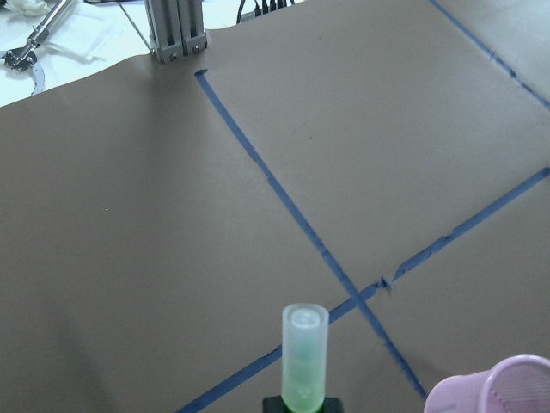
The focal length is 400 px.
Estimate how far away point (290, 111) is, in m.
0.551
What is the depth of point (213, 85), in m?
0.557
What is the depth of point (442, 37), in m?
0.689
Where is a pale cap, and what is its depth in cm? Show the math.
Position in the image: (305, 345)
Opposite edges: (282, 358), (326, 358)
Apparent span = 326 - 282 = 44 px
True span ~ 1.7 cm
Distance = focal length * true span / apparent span = 400 * 1.7 / 44 = 15.5 cm
